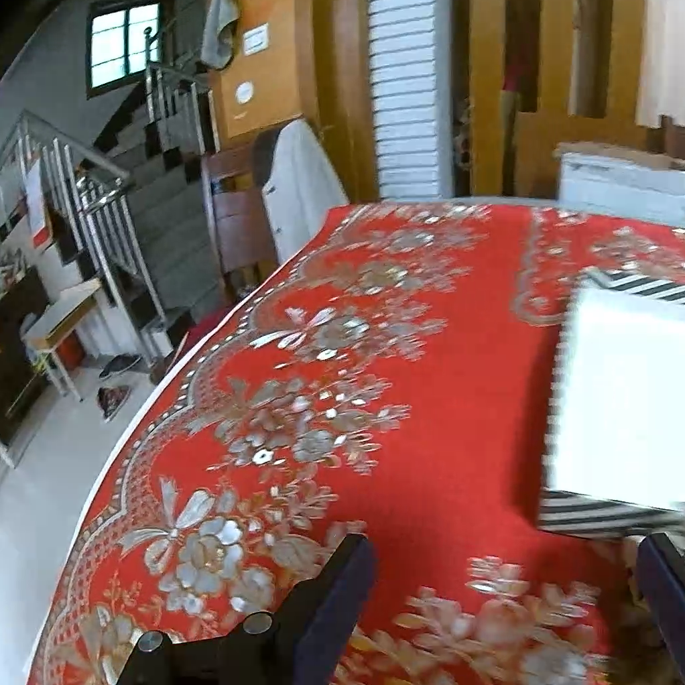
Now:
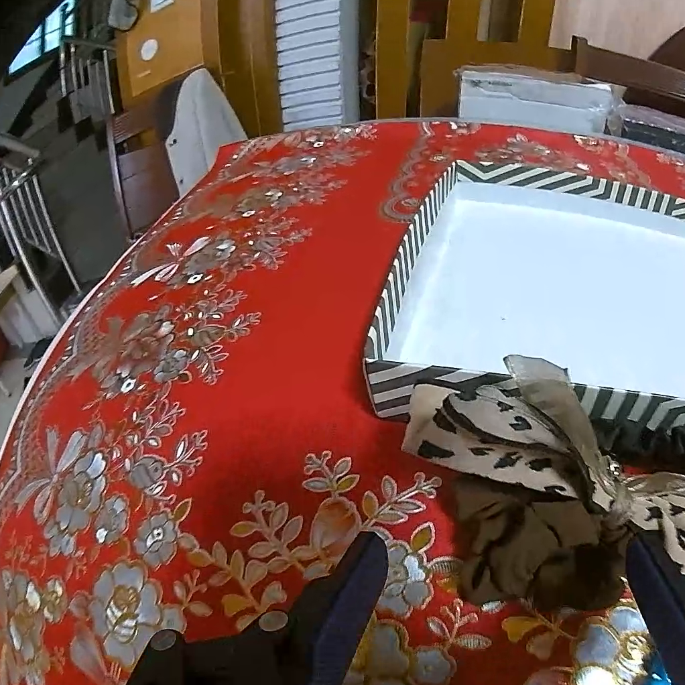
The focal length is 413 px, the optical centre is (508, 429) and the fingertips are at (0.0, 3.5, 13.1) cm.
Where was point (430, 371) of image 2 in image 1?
[605, 503]
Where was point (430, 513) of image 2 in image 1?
[590, 618]
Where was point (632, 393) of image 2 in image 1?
out of view
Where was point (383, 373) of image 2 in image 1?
[559, 500]
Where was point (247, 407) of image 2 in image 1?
[407, 505]
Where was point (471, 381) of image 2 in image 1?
[642, 516]
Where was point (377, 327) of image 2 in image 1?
[554, 455]
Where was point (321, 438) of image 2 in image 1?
[486, 544]
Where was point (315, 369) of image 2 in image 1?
[473, 475]
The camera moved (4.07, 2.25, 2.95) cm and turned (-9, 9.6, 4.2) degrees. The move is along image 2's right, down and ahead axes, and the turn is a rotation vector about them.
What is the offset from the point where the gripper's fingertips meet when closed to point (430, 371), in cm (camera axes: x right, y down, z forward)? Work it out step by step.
Match in image 1: (605, 503)
Lens distortion: small
Without the rotation = (605, 503) rotated by (9, -9.6, -4.2) degrees = (536, 432)
Parallax in x = 536 - 430 = 106 px
Pixels from centre = 536 - 508 = 28 px
Depth = (focal length * move right - pixels from centre * move ahead) / parallax = (413 * 4.07 - 28 * 2.95) / 106 = (1680.91 - 82.6) / 106 = 1598.31 / 106 = 15.1 cm
Right of the camera = (x - centre x) * depth / focal length = (430 - 508) * 15.1 / 413 = -2.9 cm
Down from the camera = (y - centre y) * depth / focal length = (371 - 429) * 15.1 / 413 = -2.1 cm
Offset = (right, down, depth) - fingertips = (-2.9, -2.1, 15.1) - (0.0, 3.5, 13.1) = (-2.9, -5.6, 2.0) cm
Between the fingers? no
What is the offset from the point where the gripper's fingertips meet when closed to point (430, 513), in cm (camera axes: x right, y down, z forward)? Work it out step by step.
Match in image 1: (590, 618)
Lens distortion: too large to triangulate
Depth ≈ 15.4 cm
Right of the camera = (x - centre x) * depth / focal length = (430 - 508) * 15.4 / 413 = -2.9 cm
Down from the camera = (y - centre y) * depth / focal length = (513 - 429) * 15.4 / 413 = 3.1 cm
Offset = (right, down, depth) - fingertips = (-2.9, 3.1, 15.4) - (0.0, 3.5, 13.1) = (-2.9, -0.4, 2.3) cm
Between the fingers? no
